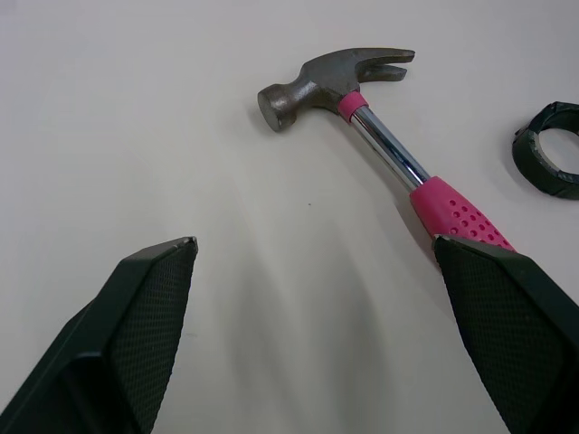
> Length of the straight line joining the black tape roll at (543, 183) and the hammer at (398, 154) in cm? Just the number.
6.3
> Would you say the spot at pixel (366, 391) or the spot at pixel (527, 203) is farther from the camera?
spot at pixel (527, 203)
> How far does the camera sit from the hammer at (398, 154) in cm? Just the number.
14.9
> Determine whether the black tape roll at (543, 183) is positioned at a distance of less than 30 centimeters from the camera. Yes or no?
yes
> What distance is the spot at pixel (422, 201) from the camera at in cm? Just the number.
14.0
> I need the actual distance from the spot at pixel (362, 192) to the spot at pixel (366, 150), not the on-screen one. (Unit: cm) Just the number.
2.1
